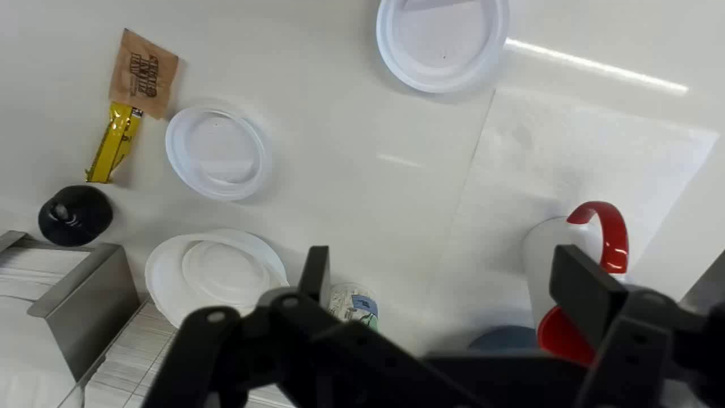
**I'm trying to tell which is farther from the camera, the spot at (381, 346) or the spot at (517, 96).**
The spot at (517, 96).

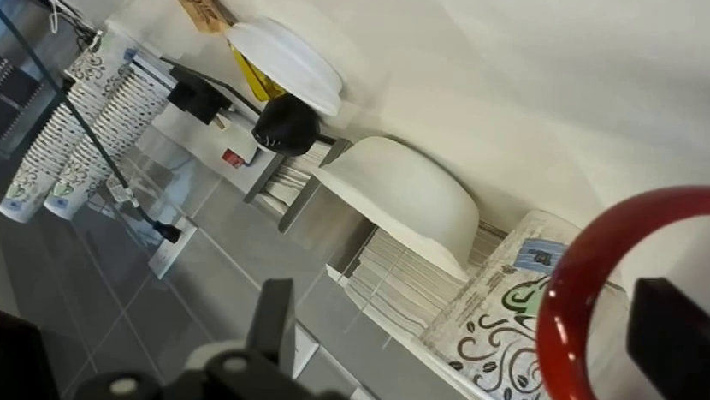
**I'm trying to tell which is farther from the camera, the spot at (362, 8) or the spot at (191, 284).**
The spot at (191, 284).

